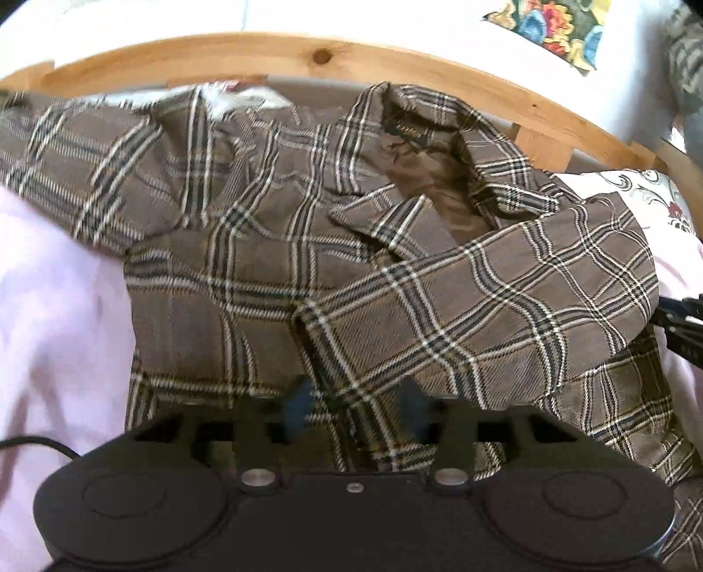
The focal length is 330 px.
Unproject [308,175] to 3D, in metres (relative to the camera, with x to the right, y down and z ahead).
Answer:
(-0.043, -0.115, 0.274)

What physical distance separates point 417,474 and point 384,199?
25.8 centimetres

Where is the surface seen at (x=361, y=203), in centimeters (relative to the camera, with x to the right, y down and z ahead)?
(0.3, -8.8, 27.6)

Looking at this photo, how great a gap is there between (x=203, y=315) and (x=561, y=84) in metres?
0.602

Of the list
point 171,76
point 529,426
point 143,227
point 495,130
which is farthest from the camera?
point 495,130

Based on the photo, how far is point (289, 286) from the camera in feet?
0.650

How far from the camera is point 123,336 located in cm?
15.5

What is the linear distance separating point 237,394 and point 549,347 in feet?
0.640

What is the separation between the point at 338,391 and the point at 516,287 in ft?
0.485

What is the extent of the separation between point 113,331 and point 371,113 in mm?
294

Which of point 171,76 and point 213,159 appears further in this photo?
point 171,76

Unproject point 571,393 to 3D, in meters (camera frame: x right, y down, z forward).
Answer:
(0.156, 0.064, 0.199)

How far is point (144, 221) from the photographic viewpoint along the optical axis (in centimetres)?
15.5

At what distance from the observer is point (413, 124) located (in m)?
0.346

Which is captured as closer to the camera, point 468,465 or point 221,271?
point 468,465

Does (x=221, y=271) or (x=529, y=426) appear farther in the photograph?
(x=221, y=271)

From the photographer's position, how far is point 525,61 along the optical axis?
355 mm

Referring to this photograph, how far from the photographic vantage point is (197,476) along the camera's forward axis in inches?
2.17

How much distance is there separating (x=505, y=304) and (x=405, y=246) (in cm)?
8.3

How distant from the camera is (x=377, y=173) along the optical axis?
31.5 centimetres

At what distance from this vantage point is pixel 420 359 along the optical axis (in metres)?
0.194

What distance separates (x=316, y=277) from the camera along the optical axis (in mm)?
207

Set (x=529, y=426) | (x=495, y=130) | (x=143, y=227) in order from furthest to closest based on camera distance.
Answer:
(x=495, y=130) → (x=143, y=227) → (x=529, y=426)
